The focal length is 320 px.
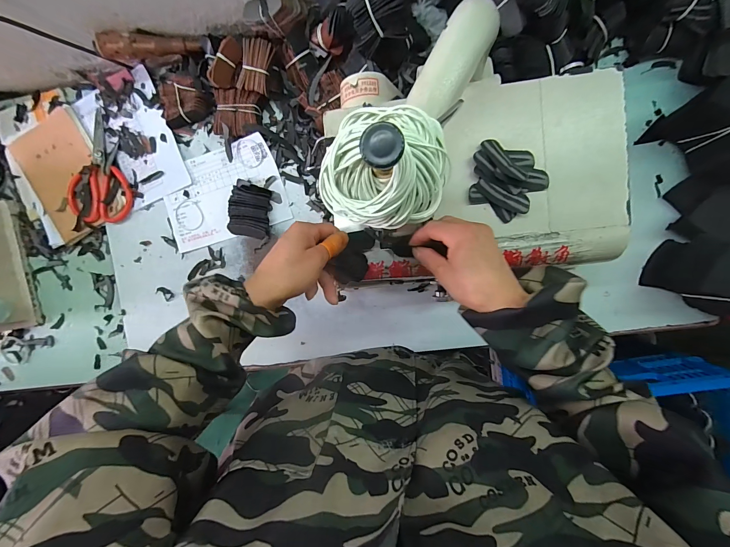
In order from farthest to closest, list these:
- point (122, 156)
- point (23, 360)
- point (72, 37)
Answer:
point (23, 360) > point (122, 156) > point (72, 37)

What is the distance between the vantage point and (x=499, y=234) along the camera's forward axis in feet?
1.24

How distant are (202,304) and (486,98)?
37.6 cm

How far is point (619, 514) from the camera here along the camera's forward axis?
0.21 metres

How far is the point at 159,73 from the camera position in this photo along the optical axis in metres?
0.54

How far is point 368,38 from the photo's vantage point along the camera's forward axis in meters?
0.40

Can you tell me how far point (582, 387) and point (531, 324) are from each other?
71 mm

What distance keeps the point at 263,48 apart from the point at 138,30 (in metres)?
0.18

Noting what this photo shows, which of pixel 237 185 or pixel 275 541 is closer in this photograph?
pixel 275 541

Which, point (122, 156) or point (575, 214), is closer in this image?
point (575, 214)

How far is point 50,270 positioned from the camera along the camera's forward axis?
23.36 inches

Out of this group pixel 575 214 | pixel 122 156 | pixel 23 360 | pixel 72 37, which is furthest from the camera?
pixel 23 360

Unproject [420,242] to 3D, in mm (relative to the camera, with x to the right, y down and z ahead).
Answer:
(61, -34, 348)

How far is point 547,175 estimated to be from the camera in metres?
0.36

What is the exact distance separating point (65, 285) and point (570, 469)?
2.636 ft

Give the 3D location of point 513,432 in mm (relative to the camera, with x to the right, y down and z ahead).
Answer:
(127, 136, 271)

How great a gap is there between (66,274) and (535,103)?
805mm

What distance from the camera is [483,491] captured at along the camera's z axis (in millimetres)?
228

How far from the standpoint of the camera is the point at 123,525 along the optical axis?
0.20 metres

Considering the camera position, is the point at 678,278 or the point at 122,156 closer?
the point at 678,278

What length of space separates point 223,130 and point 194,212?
0.487ft

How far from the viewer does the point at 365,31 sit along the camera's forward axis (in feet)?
1.30

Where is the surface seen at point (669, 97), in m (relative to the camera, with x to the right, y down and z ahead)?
(0.454, -0.262, 0.473)
